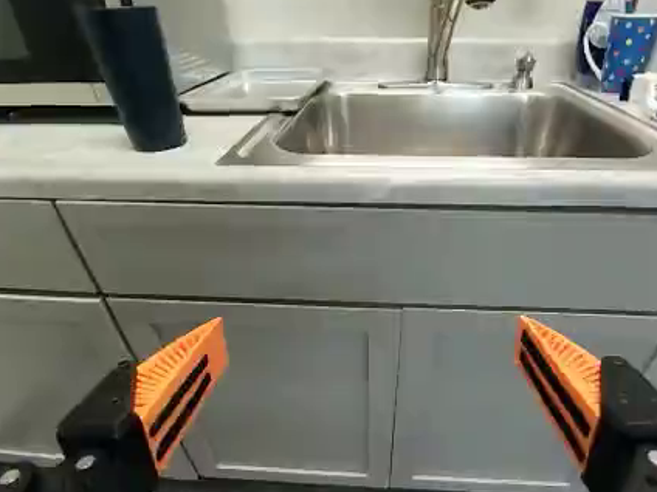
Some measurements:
what is distance of the surface at (634, 478) to the camera
Answer in meters.
0.091 m
I'd like the distance from the camera to the surface at (414, 458). Answer in meters.
0.776 m
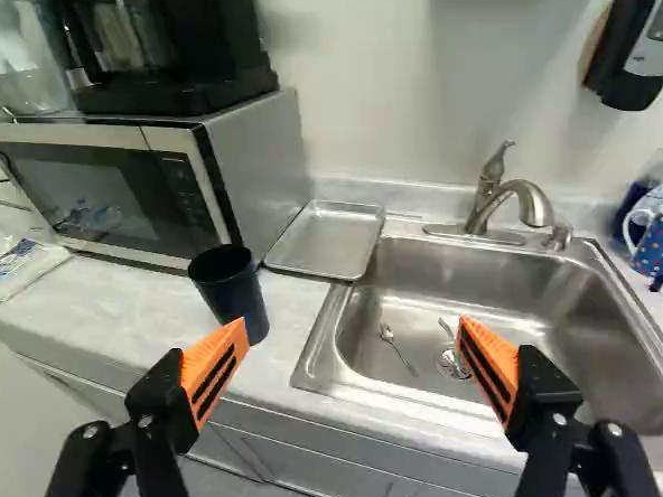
what is distance of the surface at (647, 116) to the camera
Answer in meters.
0.531 m
I'd like the distance from the camera to the surface at (473, 34). Answer in meters.
0.566 m
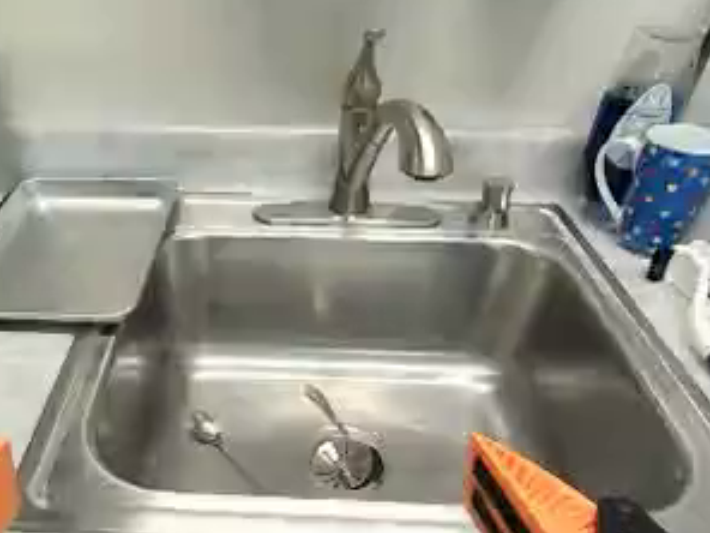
what is distance of the surface at (384, 375) to the camera
Answer in meters.
0.877 m
I'd like the distance from the camera to the surface at (699, 512). Answer in meters.
0.515 m
